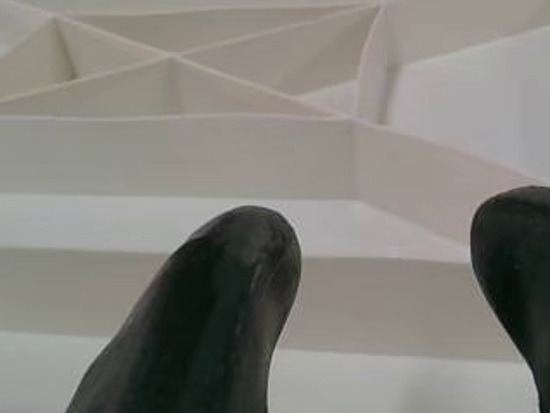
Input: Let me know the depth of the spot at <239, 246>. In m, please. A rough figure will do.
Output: 0.08 m
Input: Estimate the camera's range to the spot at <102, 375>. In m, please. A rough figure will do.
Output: 0.07 m
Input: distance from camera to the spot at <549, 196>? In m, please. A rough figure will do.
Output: 0.09 m
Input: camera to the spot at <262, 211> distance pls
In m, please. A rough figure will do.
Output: 0.10 m
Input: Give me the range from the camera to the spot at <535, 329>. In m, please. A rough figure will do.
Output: 0.08 m
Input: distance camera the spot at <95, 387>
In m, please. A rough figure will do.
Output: 0.07 m
